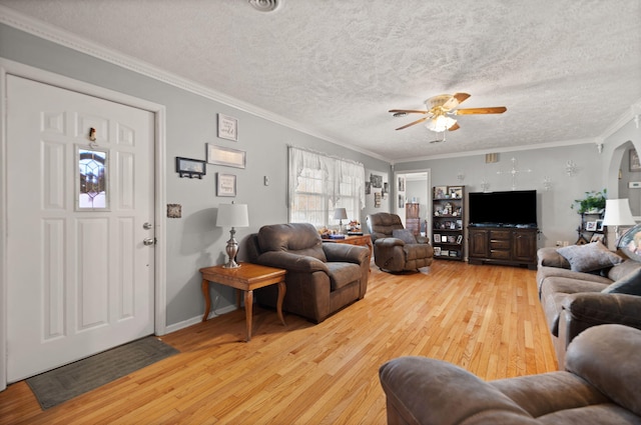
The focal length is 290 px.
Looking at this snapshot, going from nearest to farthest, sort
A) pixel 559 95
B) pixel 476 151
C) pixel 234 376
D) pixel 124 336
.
pixel 234 376 < pixel 124 336 < pixel 559 95 < pixel 476 151

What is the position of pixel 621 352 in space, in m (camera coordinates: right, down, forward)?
(1.13, 0.53, 1.07)

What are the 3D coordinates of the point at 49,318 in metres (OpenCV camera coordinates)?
(-1.99, 0.78, 2.10)

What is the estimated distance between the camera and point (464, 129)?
4.61 meters

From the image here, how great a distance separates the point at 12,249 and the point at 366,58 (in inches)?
118

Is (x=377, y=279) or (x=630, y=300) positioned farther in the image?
(x=377, y=279)

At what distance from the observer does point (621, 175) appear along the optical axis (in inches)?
194

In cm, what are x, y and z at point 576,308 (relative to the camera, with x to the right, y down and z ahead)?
(148, 56, 165)

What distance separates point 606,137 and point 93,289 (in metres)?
7.46

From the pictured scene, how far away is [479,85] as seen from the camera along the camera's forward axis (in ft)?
9.65

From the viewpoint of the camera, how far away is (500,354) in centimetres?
231

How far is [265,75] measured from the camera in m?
2.77

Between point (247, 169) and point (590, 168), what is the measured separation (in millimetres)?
6145

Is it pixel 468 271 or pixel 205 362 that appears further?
pixel 468 271

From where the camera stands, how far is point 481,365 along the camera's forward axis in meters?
2.15

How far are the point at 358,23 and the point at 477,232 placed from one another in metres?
5.30

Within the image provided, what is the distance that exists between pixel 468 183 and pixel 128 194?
637 cm

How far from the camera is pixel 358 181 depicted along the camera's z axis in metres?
5.83

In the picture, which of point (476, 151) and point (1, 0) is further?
point (476, 151)

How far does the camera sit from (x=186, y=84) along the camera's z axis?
2.88 metres

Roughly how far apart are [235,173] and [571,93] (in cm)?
390

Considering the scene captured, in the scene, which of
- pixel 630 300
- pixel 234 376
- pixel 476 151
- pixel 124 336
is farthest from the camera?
pixel 476 151

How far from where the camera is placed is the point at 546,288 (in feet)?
8.47
